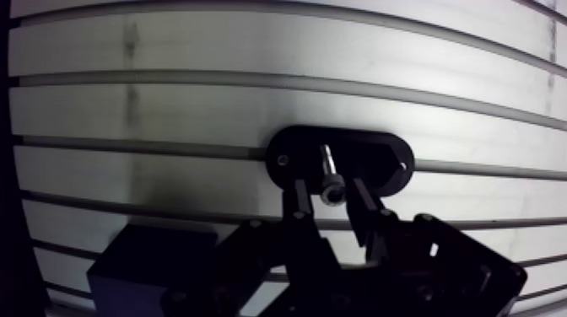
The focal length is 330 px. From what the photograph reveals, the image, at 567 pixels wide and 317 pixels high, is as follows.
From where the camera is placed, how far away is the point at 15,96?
0.204 m

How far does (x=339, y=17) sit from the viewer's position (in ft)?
0.654

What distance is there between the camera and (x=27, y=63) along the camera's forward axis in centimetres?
19.7

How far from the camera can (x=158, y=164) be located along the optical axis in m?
0.221

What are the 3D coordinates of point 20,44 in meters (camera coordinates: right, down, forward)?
(-0.204, -0.096, 0.192)

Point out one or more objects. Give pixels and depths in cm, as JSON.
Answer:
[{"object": "black oval holder plate", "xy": [380, 160], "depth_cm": 21.2}, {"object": "aluminium table", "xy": [169, 101], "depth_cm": 21.0}]

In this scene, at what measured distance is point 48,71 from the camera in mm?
200

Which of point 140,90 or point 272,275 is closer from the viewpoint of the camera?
point 140,90

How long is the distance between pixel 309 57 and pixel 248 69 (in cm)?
4.0

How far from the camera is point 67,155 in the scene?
0.218 m

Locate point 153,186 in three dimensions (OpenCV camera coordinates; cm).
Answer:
(-8.6, 1.8, 22.5)

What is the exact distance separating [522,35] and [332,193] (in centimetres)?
21.5

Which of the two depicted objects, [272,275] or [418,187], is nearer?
[418,187]

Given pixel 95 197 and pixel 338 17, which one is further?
pixel 95 197

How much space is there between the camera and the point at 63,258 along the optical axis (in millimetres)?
245

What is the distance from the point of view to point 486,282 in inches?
3.66

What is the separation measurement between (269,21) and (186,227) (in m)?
0.159

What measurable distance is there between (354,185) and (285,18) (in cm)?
11.4
